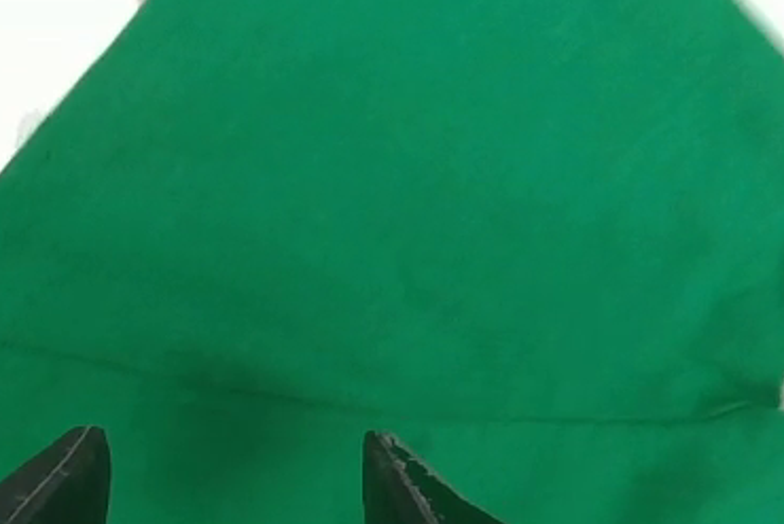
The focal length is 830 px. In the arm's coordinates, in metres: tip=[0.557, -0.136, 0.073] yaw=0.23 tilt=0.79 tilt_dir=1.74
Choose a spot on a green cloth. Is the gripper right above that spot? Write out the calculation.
Green cloth: at (437, 162)
Where the gripper would land: (229, 400)
Error right in the image ≈ 0.049 m
Error up in the image ≈ 0.056 m
Image right, in the arm's axes = (cos(yaw), sin(yaw)) = (cos(0.23), sin(0.23)) = (0.974, 0.228)
Image up, in the arm's axes = (-sin(yaw), cos(yaw)) = (-0.228, 0.974)
Move = error right * image right + error up * image up = 0.049 * (0.974, 0.228) + 0.056 * (-0.228, 0.974) = (0.035, 0.066) m
Target = tip + move = (0.557, -0.136) + (0.035, 0.066) = (0.592, -0.070) m
Length of the move = sqrt(0.035^2 + 0.066^2) = 0.075 m
Lined up (within 0.02 m)? 0.075 >= 0.02, so no
